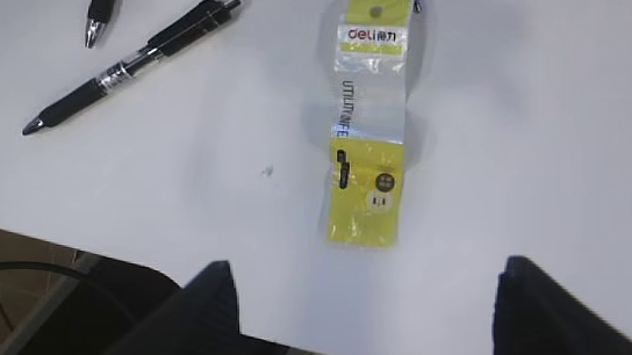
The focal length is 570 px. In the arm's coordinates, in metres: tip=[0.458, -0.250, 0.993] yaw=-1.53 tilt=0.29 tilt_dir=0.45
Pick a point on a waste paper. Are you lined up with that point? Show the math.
Waste paper: pixel (368, 137)
Spot straight below the gripper: (395, 148)
Gap right in the image ≈ -0.015 m
Gap up in the image ≈ 0.006 m
Image right, in the arm's axes = (cos(yaw), sin(yaw)) = (cos(-1.53), sin(-1.53)) = (0.041, -0.999)
Image up, in the arm's axes = (-sin(yaw), cos(yaw)) = (0.999, 0.041)
Move = gap right × image right + gap up × image up = -0.015 × (0.041, -0.999) + 0.006 × (0.999, 0.041) = (0.005, 0.015) m
Goal = tip + move = (0.458, -0.250) + (0.005, 0.015) = (0.463, -0.235) m
Distance to move = √(0.005² + 0.015²) = 0.016 m
Lined up (within 0.02 m)? 0.016 < 0.02, so yes
